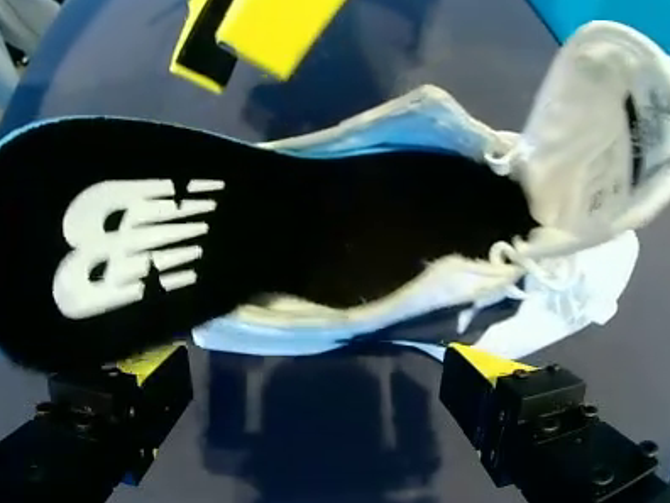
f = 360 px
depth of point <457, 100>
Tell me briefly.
Roughly 10.0 inches.

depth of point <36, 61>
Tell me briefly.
Roughly 10.8 inches.

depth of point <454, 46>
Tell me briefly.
Roughly 10.8 inches.

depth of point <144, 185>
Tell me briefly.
Roughly 3.3 inches.

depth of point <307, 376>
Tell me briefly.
Roughly 7.7 inches.

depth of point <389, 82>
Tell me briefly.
Roughly 10.2 inches.

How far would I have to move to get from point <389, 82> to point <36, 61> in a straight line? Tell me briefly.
Around 16.7 inches, point to point.

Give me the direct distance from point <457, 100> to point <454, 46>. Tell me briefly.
Around 2.8 inches, point to point.

